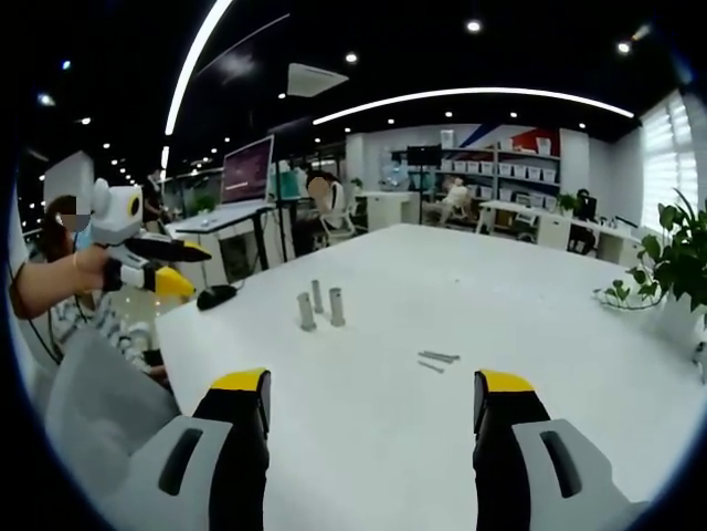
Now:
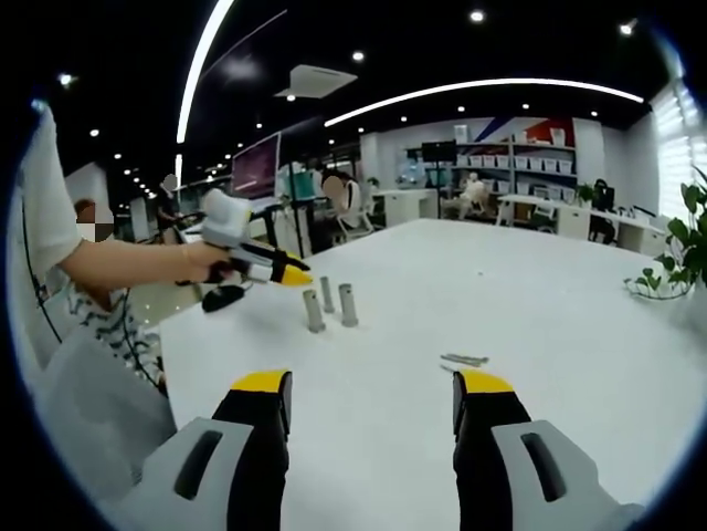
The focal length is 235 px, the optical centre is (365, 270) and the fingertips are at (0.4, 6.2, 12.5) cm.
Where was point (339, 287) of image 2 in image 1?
[330, 290]
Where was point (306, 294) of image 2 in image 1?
[300, 297]
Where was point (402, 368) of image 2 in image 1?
[387, 364]
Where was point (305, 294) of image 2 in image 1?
[299, 297]
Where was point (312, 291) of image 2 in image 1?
[305, 294]
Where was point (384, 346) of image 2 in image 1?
[371, 345]
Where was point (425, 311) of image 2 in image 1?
[407, 314]
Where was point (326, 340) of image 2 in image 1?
[317, 338]
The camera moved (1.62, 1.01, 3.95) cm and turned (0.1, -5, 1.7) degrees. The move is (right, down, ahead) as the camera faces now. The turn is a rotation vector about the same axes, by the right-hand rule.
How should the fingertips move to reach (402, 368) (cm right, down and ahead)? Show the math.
Match in image 1: (387, 364)
Lens distortion: small
With the camera's turn undone = (387, 364) rotated by (-0.1, 5, -1.7) degrees = (411, 365)
Shift in x = 411 - 402 = 9 px, too small to triangulate
Estimated depth: about 26.0 cm
Right of the camera: about 4.5 cm
Down from the camera: about 11.7 cm
Offset = (right, down, depth) - fingertips = (4.5, 11.7, 26.0) - (0.4, 6.2, 12.5) = (4.1, 5.5, 13.5) cm
If I closed now, would that point be between the fingertips? no
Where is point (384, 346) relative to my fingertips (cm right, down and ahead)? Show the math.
Match in image 1: (371, 345)
Lens distortion: too large to triangulate
Estimated depth: about 30.3 cm
Right of the camera: about 2.6 cm
Down from the camera: about 10.3 cm
Offset = (right, down, depth) - fingertips = (2.6, 10.3, 30.3) - (0.4, 6.2, 12.5) = (2.2, 4.1, 17.8) cm
If I closed now, would that point be between the fingertips? no
